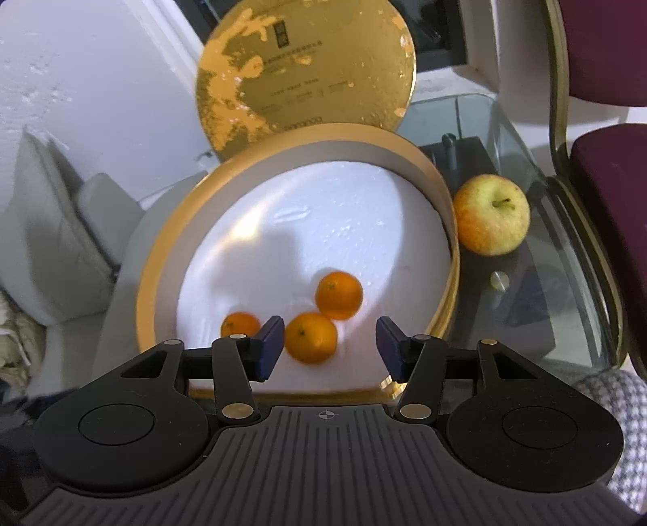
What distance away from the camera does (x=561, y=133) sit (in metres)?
0.33

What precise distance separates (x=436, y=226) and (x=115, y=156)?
2.013 ft

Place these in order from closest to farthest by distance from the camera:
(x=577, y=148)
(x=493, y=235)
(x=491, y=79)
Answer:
(x=493, y=235) → (x=577, y=148) → (x=491, y=79)

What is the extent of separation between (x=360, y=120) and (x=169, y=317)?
380mm

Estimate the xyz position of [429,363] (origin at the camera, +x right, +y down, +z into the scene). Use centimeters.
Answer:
(2.8, 2.9, 7.8)

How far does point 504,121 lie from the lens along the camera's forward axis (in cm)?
40.2

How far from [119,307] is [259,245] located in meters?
0.30

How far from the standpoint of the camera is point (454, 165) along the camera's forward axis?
15.53 inches

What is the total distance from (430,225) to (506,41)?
0.33 meters

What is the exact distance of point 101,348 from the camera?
39.9 centimetres

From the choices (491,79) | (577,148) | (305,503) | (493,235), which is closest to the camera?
(305,503)

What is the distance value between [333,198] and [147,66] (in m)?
0.39

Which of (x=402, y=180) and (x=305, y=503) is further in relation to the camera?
(x=402, y=180)

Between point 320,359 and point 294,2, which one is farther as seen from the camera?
point 294,2

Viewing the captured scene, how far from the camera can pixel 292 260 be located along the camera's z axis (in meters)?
0.34

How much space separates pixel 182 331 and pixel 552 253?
0.46 meters

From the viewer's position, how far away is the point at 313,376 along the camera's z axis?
0.25m

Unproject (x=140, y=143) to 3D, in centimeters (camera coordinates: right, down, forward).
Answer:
(-36.3, -22.2, 46.1)

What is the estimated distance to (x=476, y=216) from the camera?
0.799 ft

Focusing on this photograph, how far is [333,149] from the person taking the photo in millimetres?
378

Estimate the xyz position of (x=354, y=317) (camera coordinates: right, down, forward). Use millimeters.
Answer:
(22, 53, 273)

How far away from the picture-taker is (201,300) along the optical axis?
0.36m

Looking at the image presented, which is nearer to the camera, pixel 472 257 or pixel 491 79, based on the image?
pixel 472 257
